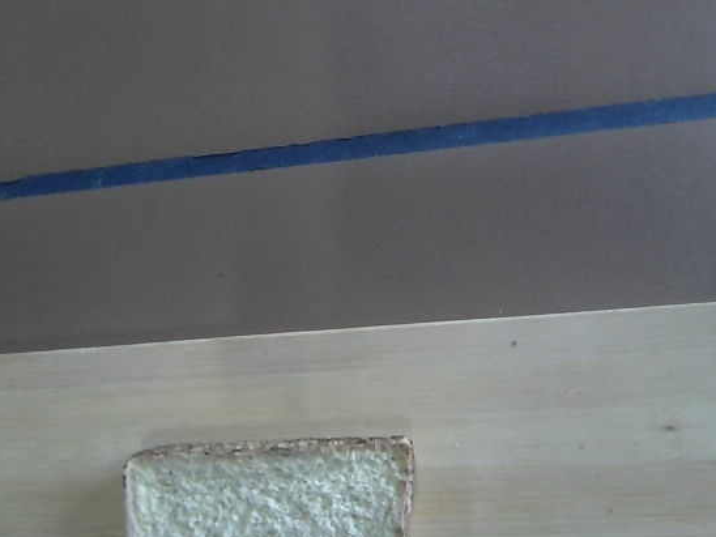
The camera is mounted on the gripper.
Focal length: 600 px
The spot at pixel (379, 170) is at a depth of 26.0 cm.
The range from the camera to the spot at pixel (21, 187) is 29.1 cm.
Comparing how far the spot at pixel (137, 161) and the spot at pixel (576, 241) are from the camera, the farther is the spot at pixel (137, 161).
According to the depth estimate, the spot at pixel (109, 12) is 29.4 cm from the camera.
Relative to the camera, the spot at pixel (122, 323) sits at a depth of 27.2 cm.
